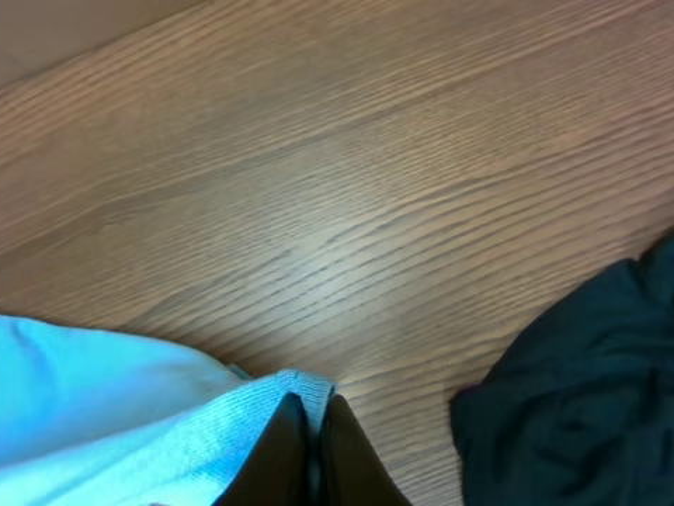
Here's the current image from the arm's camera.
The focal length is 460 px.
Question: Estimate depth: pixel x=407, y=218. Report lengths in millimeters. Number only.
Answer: 390

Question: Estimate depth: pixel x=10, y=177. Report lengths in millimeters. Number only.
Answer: 415

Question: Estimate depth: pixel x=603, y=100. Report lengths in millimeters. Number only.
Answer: 393

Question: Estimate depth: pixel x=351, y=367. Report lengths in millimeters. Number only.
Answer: 378

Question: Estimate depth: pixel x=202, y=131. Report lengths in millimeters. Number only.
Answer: 410

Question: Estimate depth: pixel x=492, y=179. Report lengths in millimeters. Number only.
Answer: 390

